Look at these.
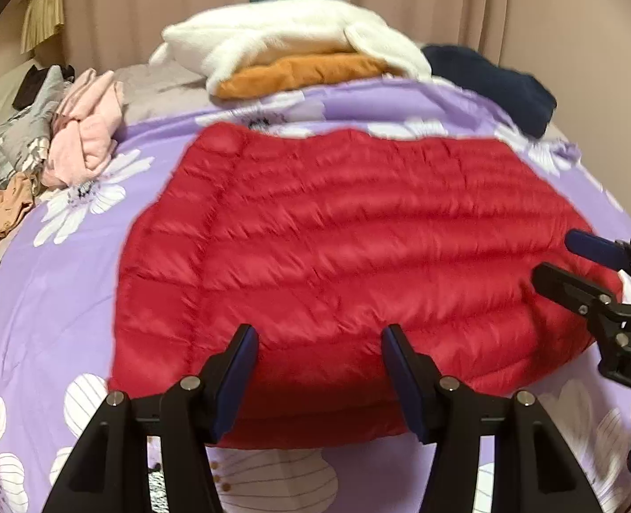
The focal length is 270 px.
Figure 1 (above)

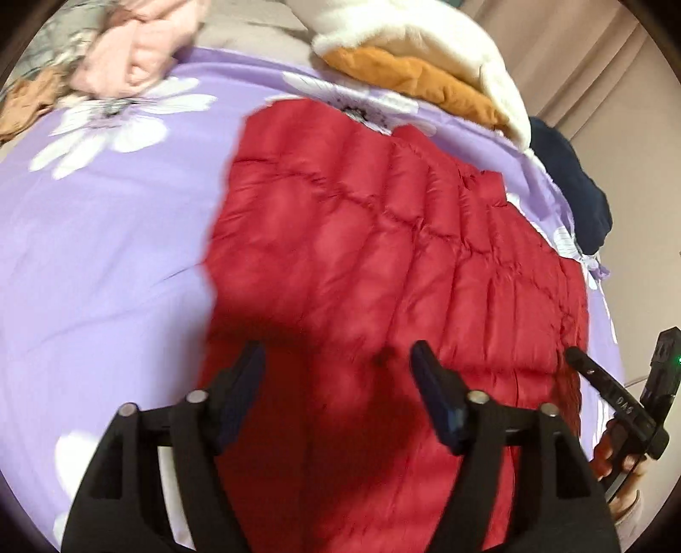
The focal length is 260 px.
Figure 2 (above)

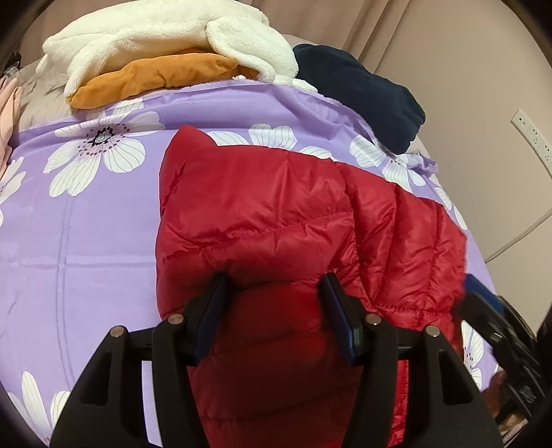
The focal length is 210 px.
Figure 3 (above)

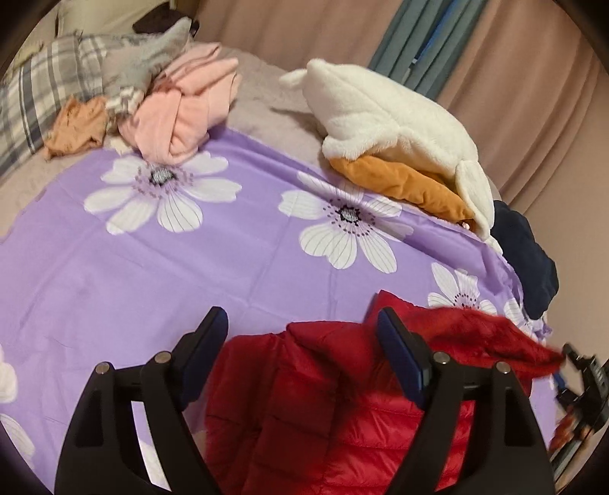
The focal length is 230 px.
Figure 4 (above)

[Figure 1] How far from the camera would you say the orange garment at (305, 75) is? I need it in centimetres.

39.5

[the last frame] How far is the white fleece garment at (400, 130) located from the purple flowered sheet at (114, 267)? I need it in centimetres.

46.5

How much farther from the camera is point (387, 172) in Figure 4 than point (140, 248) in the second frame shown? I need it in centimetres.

22.4

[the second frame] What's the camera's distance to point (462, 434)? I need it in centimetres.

6.3

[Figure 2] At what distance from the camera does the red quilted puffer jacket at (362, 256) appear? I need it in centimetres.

15.2

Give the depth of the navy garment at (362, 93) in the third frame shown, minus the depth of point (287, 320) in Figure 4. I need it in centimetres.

10.0

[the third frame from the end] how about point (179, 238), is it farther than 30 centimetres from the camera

no

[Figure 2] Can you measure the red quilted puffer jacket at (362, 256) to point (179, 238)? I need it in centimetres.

12.4

